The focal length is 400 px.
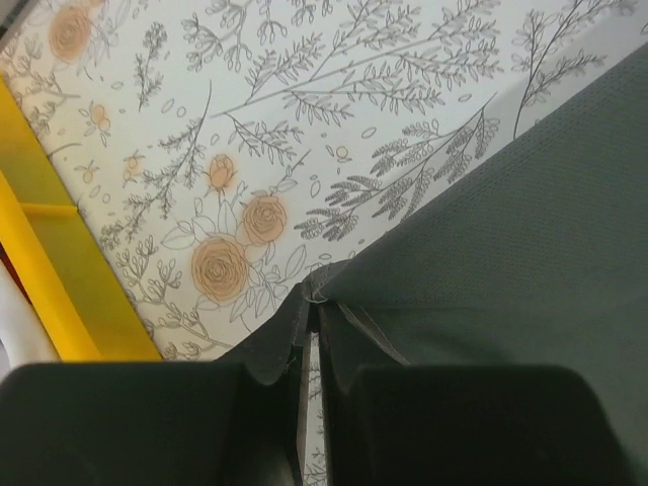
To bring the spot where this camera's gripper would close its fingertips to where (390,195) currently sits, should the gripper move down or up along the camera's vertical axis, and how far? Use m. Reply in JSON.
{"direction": "up", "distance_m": 0.043}

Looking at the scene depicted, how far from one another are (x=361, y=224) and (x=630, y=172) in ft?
0.357

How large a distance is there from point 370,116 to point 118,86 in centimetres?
17.1

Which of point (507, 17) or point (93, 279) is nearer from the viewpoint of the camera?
point (507, 17)

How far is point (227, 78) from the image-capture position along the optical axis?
0.228 metres

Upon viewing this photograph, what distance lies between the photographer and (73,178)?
0.272m

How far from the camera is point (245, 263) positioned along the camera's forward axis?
0.225 metres

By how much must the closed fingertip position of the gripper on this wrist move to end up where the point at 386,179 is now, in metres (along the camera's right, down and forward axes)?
(0.036, -0.051, 0.048)

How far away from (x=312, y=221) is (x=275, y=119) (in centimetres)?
6.0

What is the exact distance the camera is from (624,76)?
13.1 centimetres

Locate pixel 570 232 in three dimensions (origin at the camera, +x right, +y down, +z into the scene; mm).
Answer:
(95, -5, 147)

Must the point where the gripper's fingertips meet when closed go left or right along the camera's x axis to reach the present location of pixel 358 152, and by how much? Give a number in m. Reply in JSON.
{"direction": "right", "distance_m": 0.023}

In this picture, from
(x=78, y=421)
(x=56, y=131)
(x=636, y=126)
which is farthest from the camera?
(x=56, y=131)

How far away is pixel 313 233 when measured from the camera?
0.211 m

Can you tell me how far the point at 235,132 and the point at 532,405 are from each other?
8.66 inches

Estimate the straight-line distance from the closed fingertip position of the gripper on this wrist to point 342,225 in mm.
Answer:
65

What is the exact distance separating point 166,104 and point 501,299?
217 millimetres

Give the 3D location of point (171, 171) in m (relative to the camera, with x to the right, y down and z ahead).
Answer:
(-0.088, -0.046, 0.243)

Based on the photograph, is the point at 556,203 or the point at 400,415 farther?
the point at 556,203

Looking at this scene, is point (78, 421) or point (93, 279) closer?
point (78, 421)

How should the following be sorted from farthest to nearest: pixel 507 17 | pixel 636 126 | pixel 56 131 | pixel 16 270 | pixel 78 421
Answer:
pixel 56 131 > pixel 16 270 > pixel 507 17 > pixel 636 126 > pixel 78 421

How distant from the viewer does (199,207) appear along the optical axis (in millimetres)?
236

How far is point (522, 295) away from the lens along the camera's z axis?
15.9 centimetres

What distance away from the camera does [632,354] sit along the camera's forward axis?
15.3 centimetres

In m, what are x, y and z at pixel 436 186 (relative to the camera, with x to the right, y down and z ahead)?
(0.058, -0.028, 0.189)

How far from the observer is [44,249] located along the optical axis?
219 mm

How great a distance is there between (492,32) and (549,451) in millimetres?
198
